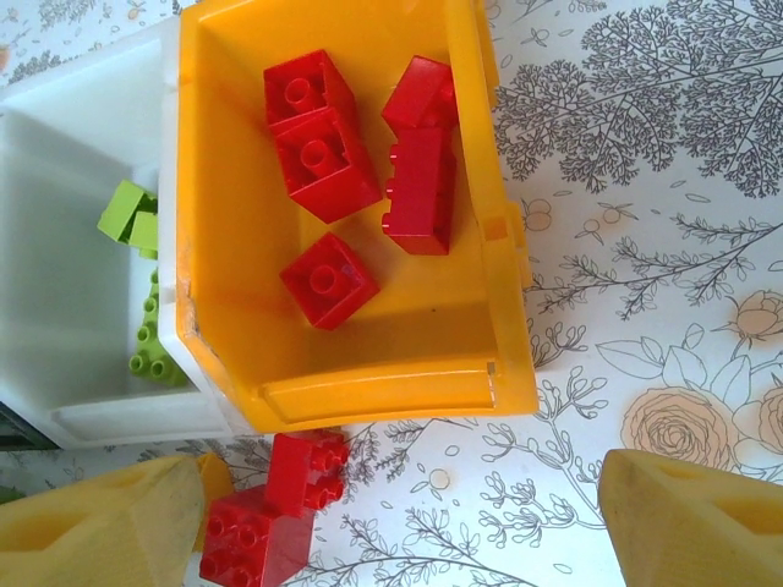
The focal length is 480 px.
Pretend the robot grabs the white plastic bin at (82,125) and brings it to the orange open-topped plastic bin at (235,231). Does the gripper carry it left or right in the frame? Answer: Right.
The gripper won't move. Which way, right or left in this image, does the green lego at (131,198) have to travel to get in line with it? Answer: Right.
